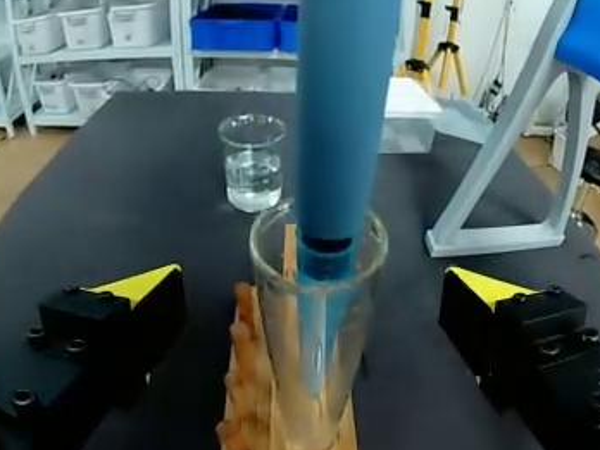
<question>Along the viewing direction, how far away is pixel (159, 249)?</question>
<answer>approx. 0.33 metres</answer>
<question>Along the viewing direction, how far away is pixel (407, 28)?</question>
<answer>approx. 1.85 metres</answer>
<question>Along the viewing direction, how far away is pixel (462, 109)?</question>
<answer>approx. 0.53 metres</answer>
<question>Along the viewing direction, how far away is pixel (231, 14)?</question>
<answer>approx. 1.82 metres</answer>
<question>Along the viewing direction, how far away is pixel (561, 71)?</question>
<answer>approx. 0.21 metres</answer>
